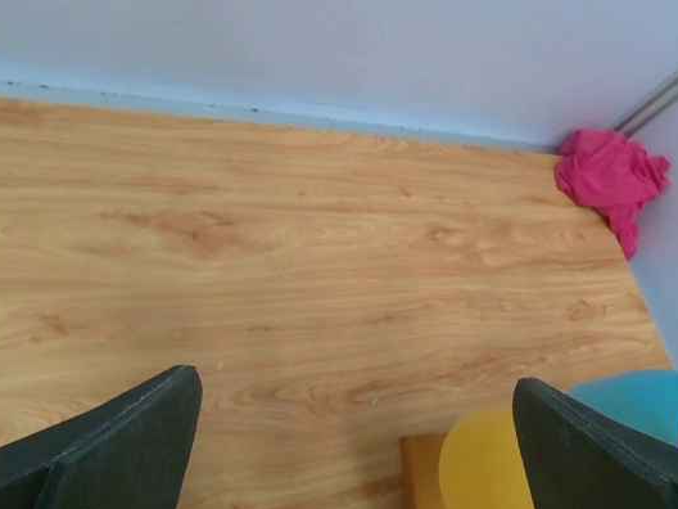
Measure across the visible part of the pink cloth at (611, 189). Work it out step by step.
Physical size ≈ 15.0 cm
Opposite edges: (558, 163), (643, 205)
Size in the image = √((643 - 558)² + (205 - 163)²) = 95 px
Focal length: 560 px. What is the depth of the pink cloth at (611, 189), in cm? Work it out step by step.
Depth = focal length · physical size / size in the image = 560 · 15.0 / 95 = 88.4 cm
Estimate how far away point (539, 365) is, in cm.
70.5
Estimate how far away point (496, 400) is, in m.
0.650
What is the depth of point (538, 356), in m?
0.710
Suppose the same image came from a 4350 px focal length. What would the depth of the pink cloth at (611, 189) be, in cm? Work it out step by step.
Depth = focal length · physical size / size in the image = 4350 · 15.0 / 95 = 686.8 cm
